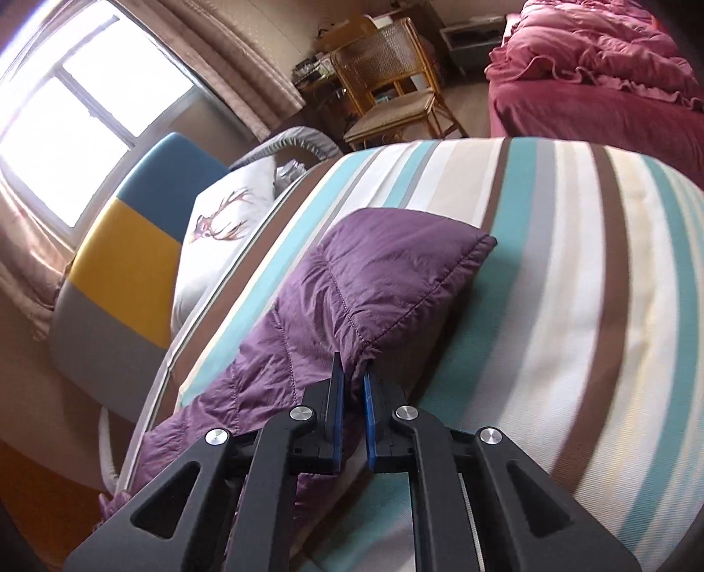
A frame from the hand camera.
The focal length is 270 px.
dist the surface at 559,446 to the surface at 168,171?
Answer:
124.6 cm.
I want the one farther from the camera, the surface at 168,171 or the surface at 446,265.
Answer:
The surface at 168,171.
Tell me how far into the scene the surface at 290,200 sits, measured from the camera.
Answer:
34.9 cm.
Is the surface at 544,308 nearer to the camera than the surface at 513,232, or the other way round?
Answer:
The surface at 544,308.
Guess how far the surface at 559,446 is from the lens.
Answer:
7.4 cm.
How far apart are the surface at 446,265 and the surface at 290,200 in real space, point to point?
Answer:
29.6 cm.
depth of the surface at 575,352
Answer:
9.0 cm.
